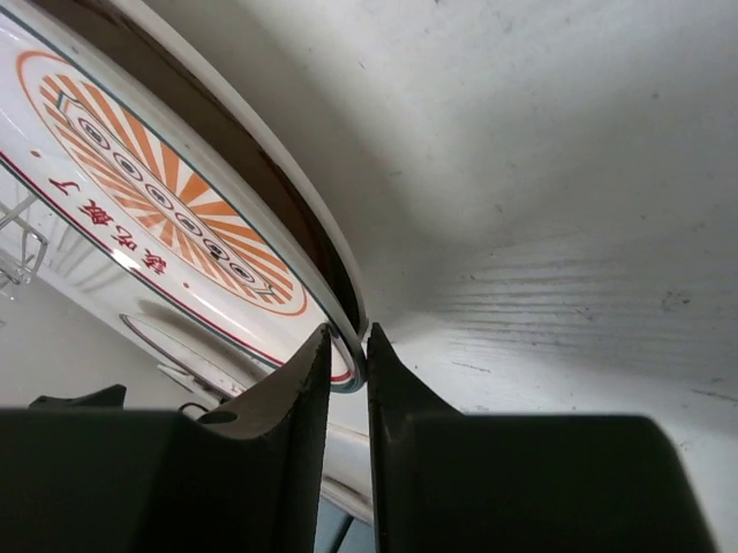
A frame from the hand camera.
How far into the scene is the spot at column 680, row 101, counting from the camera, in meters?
0.064m.
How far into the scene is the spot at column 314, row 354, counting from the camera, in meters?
0.113m.
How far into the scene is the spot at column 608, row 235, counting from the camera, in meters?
0.089m.
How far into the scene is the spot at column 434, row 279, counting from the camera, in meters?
0.134m.
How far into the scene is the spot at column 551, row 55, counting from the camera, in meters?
0.068m.
